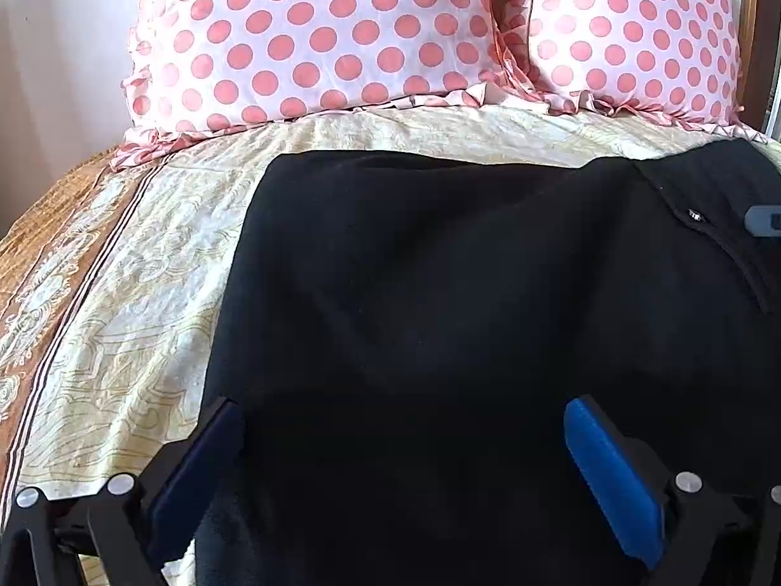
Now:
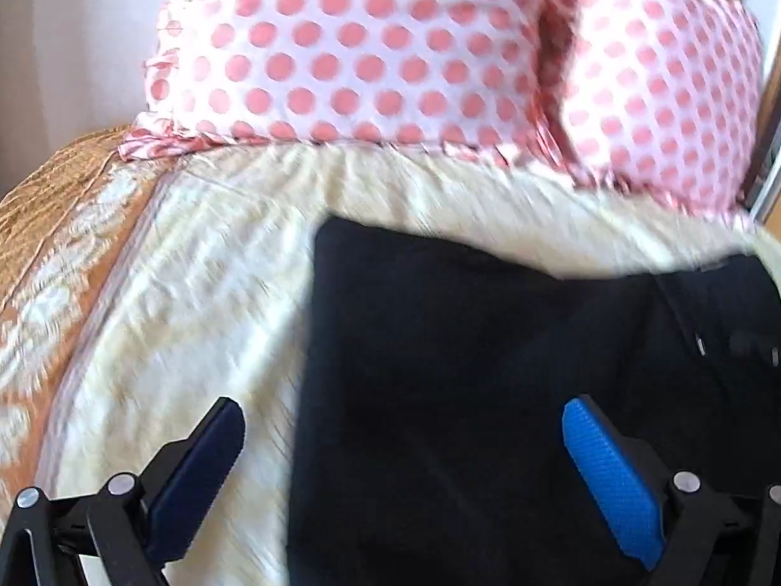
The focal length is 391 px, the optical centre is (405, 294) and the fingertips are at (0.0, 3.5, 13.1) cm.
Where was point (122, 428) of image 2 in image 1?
[90, 370]
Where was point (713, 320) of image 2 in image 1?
[717, 199]
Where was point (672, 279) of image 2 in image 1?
[654, 165]
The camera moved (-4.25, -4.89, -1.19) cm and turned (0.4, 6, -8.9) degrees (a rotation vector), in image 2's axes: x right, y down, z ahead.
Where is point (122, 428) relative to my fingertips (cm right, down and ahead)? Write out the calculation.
In image 1: (90, 370)
Lens distortion: too large to triangulate
Estimated depth ≈ 13.7 cm
Right of the camera ≈ -13.0 cm
Down from the camera ≈ 6.2 cm
From the fingertips = (right, down, depth) - fingertips = (-13.0, 6.2, 13.7) - (0.0, 3.5, 13.1) = (-13.0, 2.7, 0.6) cm
Would closing now pinch that exact spot? no
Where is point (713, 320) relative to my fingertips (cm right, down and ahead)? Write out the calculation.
In image 1: (717, 199)
Lens distortion: too large to triangulate
Estimated depth ≈ 21.2 cm
Right of the camera ≈ 21.7 cm
Down from the camera ≈ 1.9 cm
From the fingertips = (right, down, depth) - fingertips = (21.7, 1.9, 21.2) - (0.0, 3.5, 13.1) = (21.7, -1.6, 8.1) cm
Would closing now pinch that exact spot? no
